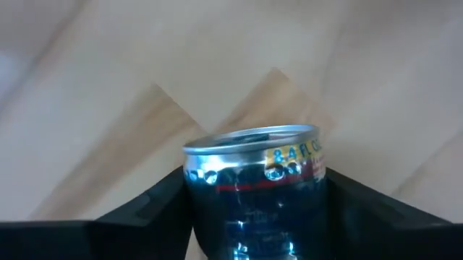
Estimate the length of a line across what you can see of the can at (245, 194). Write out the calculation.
Real size: about 4.7 cm
Opposite edges: (191, 197), (326, 191)
Size in the image = sqrt((326 - 191)^2 + (197 - 191)^2) = 135 px
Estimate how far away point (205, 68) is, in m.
0.121
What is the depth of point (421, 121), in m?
0.114
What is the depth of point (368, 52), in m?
0.114
